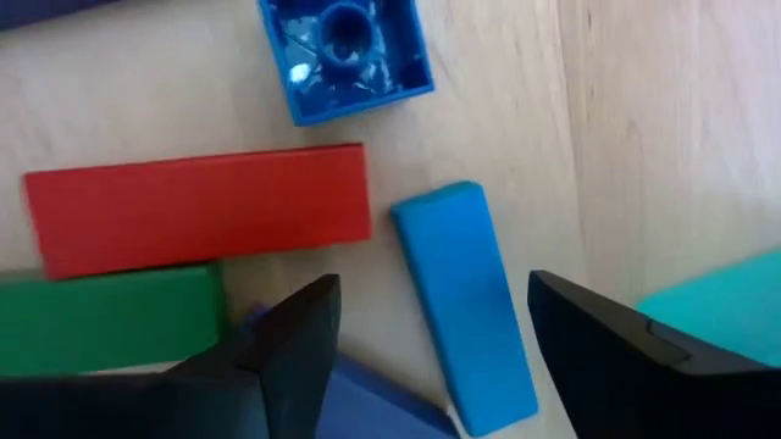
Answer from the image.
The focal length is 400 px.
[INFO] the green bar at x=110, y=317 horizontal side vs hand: left
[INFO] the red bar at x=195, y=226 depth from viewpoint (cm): 9.3
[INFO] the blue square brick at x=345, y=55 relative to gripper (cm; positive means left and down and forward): (2.1, -5.9, -0.3)
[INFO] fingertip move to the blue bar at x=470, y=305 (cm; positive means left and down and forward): (-1.1, 0.4, -0.2)
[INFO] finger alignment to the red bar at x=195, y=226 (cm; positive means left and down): (5.7, -2.2)
